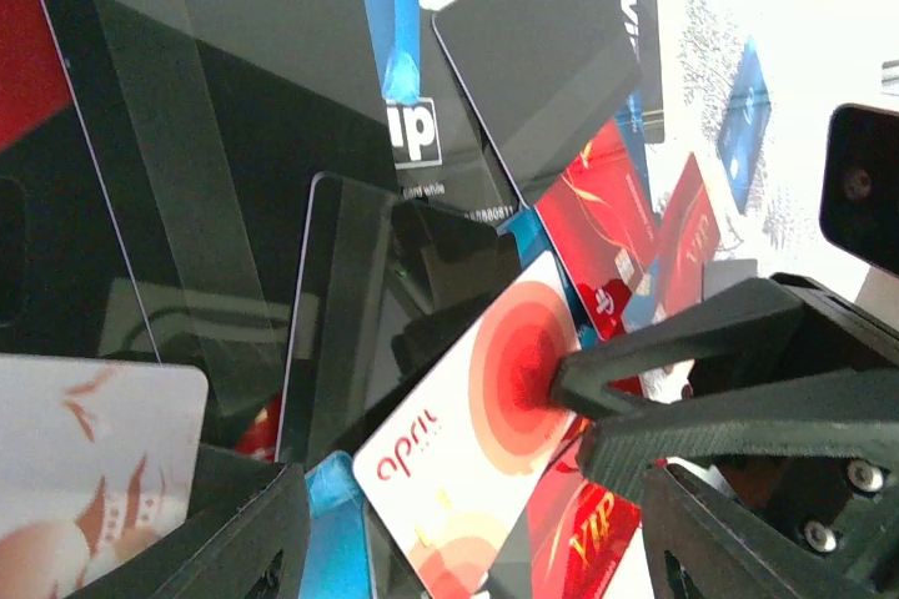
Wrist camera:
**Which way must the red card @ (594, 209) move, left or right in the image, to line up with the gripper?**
left

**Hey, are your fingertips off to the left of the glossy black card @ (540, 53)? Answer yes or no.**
Yes

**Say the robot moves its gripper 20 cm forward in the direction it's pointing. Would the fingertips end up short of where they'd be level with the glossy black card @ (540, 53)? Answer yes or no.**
No

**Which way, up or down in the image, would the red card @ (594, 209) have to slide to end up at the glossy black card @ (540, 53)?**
up

